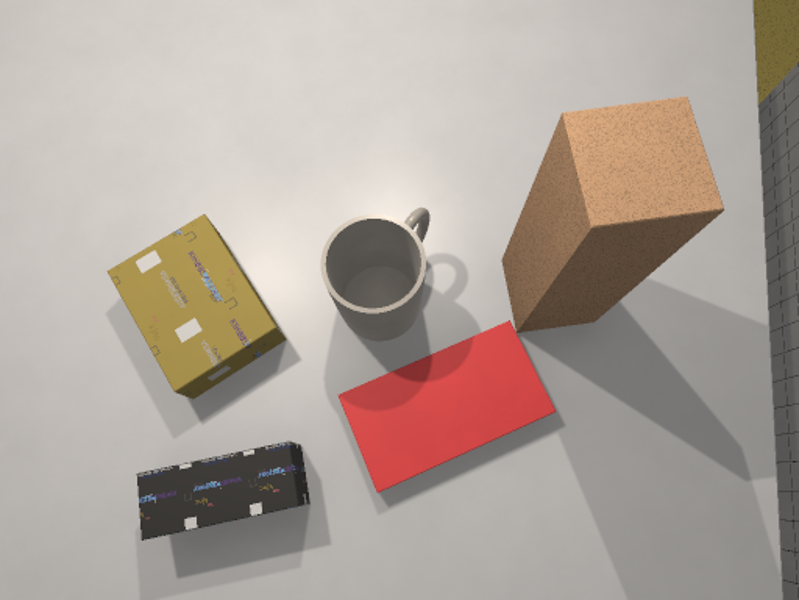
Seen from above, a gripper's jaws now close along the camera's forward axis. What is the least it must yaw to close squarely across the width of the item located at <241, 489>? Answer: ~12 degrees
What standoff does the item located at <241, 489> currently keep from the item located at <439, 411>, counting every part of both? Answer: ~5 centimetres
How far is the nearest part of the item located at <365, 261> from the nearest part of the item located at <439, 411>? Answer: ~3 centimetres
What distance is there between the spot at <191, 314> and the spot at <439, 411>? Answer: ~24 centimetres
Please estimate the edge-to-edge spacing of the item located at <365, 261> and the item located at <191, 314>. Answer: ~6 centimetres
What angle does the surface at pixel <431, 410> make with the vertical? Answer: ~90 degrees
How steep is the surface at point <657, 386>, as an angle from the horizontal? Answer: ~0 degrees
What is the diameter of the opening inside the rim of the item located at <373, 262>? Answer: ~8 centimetres
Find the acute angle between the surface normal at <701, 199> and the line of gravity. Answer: ~0 degrees
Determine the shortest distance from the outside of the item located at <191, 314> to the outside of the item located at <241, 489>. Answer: ~6 centimetres
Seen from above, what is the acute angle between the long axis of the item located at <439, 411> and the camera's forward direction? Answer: ~70 degrees
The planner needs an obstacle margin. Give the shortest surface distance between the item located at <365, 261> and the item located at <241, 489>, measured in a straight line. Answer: ~11 centimetres
